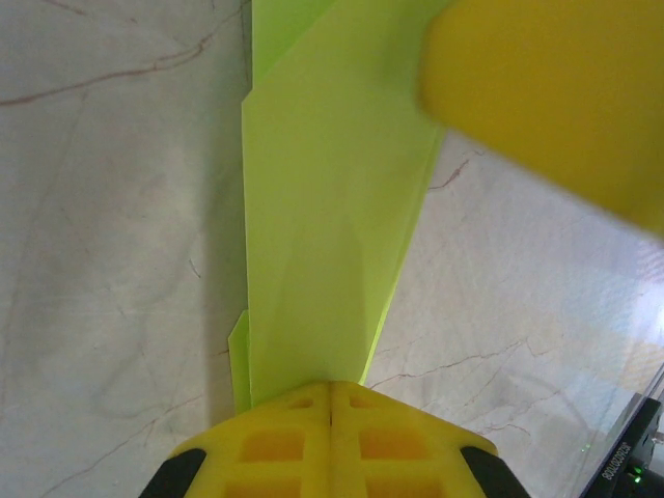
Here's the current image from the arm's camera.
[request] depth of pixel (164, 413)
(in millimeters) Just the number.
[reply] 70
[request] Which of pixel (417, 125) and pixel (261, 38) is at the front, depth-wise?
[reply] pixel (261, 38)
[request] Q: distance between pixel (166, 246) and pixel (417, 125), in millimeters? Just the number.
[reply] 60
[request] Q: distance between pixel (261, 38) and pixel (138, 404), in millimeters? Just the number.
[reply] 63
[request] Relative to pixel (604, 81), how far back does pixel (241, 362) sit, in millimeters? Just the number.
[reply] 32
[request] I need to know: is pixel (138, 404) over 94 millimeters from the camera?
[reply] No.
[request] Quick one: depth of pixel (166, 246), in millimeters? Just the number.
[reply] 65
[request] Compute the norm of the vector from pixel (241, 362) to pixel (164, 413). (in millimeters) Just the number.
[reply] 16
